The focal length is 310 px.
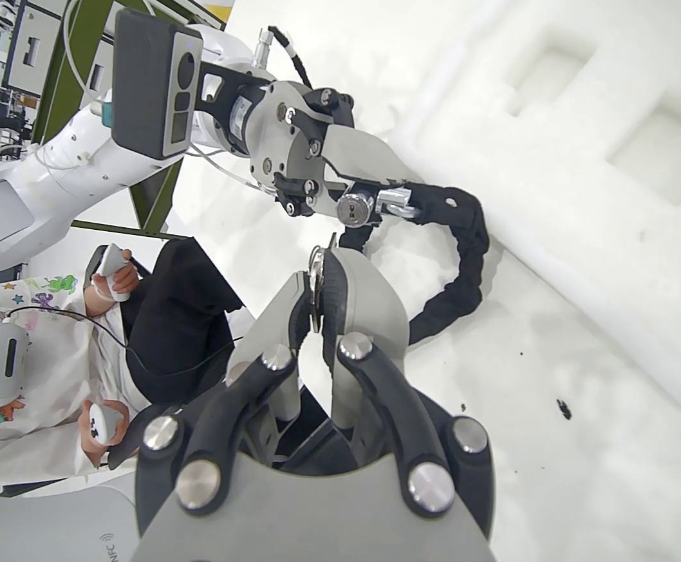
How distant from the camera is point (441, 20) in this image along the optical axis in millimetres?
278

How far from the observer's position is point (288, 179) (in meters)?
0.214

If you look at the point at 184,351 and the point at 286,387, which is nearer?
the point at 286,387

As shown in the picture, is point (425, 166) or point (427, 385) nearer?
point (425, 166)

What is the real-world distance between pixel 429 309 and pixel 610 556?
0.216 meters

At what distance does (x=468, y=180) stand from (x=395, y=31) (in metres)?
0.201

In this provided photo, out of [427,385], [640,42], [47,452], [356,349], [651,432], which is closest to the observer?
[356,349]

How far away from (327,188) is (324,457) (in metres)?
0.670

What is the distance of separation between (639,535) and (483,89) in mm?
332

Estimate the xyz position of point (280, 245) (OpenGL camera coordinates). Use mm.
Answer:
(-86, 46, -415)

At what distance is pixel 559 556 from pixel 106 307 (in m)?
0.905

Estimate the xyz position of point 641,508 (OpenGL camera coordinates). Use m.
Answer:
(0.203, -0.153, -0.194)

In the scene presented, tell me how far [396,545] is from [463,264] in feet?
0.684

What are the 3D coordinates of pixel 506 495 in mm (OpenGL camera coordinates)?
(133, -174, -246)

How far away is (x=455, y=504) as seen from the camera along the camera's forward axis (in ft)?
0.188

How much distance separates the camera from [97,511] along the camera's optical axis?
0.924 feet

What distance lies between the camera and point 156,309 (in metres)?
0.588

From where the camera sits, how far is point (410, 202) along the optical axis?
0.587ft

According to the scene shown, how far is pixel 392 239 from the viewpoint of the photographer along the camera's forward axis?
313 mm

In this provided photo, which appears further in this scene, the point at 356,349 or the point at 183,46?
the point at 183,46

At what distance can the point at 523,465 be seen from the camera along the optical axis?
240 millimetres

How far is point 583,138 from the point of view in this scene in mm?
191

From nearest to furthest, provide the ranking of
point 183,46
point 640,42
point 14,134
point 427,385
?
point 183,46
point 640,42
point 427,385
point 14,134
